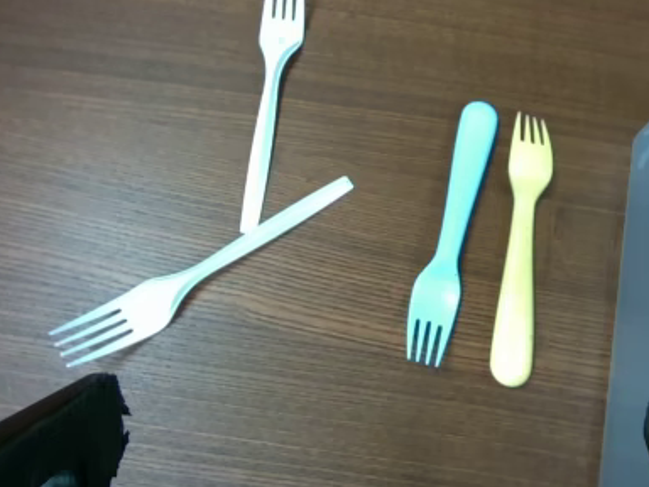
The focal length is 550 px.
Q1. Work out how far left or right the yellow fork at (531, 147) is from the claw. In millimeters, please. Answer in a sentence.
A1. Lining my fingers up with the yellow fork at (531, 147) takes a sideways move of 85 millimeters to the right.

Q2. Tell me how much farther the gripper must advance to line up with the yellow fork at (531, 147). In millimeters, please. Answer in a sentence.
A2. The yellow fork at (531, 147) lies ahead of the gripper tips, along the gripper axis, by 236 millimeters.

